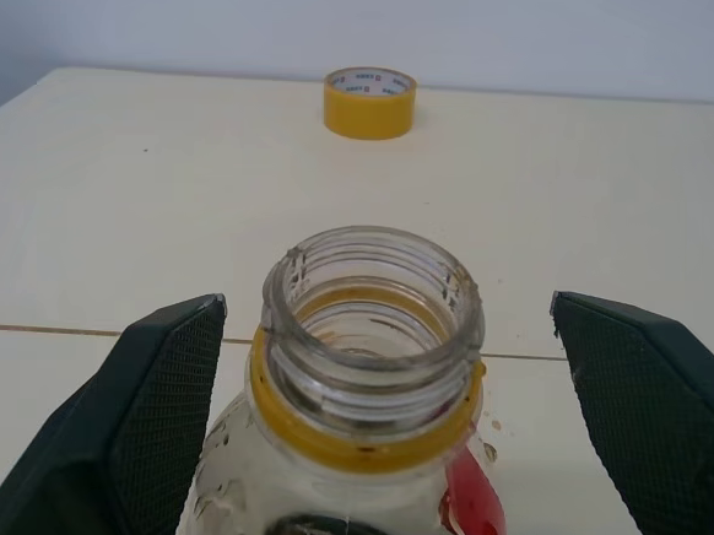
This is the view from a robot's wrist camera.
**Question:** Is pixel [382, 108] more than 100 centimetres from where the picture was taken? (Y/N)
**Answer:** N.

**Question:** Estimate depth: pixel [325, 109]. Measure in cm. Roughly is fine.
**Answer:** 45 centimetres.

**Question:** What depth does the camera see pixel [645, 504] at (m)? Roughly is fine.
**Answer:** 0.07 metres.

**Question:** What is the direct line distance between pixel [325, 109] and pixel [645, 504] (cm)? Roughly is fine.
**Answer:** 42 centimetres.

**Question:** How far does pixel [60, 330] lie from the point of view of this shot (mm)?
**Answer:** 255 millimetres.

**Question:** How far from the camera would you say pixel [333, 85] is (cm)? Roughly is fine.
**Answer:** 46 centimetres.

